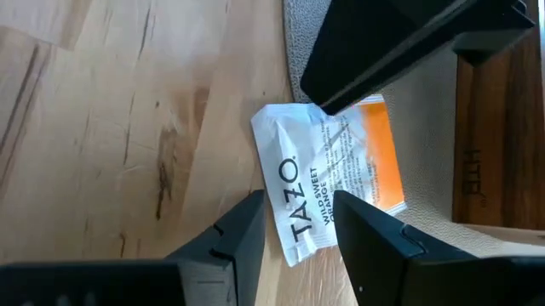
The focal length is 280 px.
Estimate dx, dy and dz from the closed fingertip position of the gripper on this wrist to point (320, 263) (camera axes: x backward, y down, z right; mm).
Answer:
(-8, 28, 8)

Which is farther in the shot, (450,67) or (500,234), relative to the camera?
(450,67)

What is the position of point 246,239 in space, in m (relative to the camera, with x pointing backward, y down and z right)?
(-0.067, 0.021, -0.007)

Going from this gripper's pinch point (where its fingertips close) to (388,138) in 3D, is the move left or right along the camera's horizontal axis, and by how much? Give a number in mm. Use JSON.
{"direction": "right", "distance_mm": 46}

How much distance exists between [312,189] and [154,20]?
0.282ft

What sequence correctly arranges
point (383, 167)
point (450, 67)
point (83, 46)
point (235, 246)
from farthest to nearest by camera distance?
point (450, 67), point (383, 167), point (83, 46), point (235, 246)

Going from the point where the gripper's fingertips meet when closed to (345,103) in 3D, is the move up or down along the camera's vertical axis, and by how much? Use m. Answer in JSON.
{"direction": "up", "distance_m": 0.035}

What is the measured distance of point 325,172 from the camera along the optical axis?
0.118 metres

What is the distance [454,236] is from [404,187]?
0.054m

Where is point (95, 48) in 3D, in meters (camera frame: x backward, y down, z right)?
(-0.085, -0.033, -0.056)

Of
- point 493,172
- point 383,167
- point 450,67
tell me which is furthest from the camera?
point 450,67

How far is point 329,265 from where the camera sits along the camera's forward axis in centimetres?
11.9

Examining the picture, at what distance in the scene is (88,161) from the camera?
0.263 feet

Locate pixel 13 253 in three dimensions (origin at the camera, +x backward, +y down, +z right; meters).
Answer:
(-0.069, 0.026, -0.067)

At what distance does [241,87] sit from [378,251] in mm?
76

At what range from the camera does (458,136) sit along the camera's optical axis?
0.187 meters

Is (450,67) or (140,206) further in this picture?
(450,67)

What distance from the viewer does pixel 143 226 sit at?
8.5 centimetres

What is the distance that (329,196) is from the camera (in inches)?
4.62

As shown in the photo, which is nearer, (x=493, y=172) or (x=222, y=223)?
(x=222, y=223)

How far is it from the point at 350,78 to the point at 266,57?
0.048m

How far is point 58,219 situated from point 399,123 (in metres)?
0.159

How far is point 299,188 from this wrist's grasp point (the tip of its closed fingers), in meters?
0.005

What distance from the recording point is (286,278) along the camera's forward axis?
108 millimetres

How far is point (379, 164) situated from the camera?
133mm

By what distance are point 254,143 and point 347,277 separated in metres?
0.074

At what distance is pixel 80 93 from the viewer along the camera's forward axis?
0.267 feet
